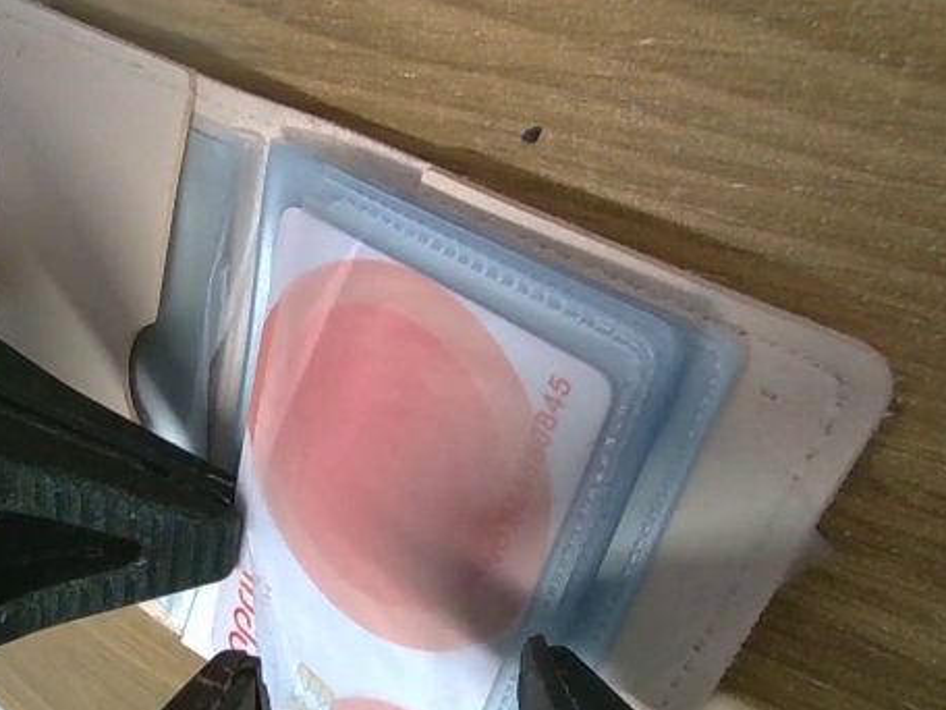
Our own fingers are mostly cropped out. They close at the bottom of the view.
Does the beige card holder near <90, 115> lie left or right of the jaws?
=> left
how far is the beige card holder near <90, 115> in front of gripper along the direction its pointing
=> 8.2 cm
Gripper vs the beige card holder near <90, 115> in the camera picture: move up or move down to point straight at it?
=> up
